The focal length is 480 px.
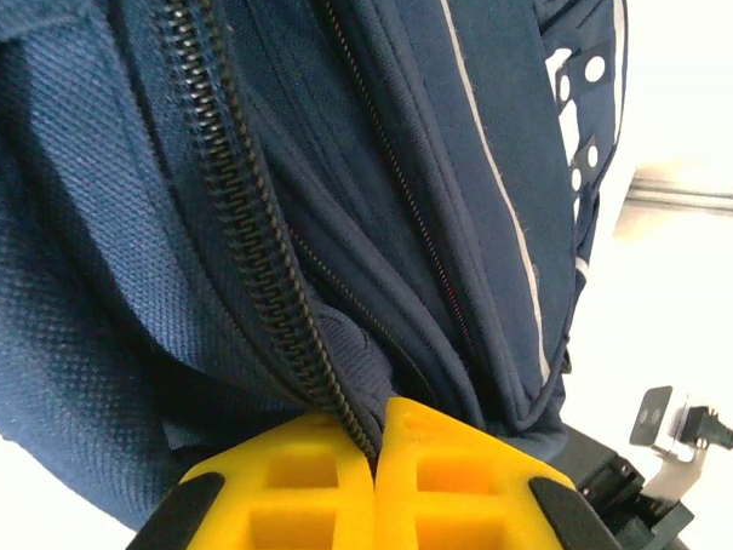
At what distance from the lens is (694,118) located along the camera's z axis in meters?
0.611

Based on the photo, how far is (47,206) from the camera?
0.062 metres

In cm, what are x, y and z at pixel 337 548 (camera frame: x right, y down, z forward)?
(-0.3, 2.9, 5.0)

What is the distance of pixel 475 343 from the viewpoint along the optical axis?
144mm

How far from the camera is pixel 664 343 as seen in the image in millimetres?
681

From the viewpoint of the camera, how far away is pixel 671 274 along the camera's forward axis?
0.716 meters

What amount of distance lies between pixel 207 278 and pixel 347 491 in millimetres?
34

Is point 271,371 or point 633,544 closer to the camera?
point 271,371

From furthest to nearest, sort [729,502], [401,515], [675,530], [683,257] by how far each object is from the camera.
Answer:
[683,257] → [729,502] → [675,530] → [401,515]

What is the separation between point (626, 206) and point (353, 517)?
0.879m

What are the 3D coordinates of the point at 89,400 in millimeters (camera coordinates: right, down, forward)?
(-39, 18, 67)

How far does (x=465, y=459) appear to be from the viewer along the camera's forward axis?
7.0cm

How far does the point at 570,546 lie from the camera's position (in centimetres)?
5.0

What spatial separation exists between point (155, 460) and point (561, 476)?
0.061m

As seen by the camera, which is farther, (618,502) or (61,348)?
(618,502)

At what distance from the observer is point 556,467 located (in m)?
0.269

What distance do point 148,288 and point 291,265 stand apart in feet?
0.069

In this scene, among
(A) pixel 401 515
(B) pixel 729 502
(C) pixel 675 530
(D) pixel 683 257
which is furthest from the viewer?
(D) pixel 683 257

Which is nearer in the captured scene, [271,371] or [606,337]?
[271,371]

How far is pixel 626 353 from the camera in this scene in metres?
0.703

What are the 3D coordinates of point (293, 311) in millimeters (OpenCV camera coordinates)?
(-10, 5, 64)
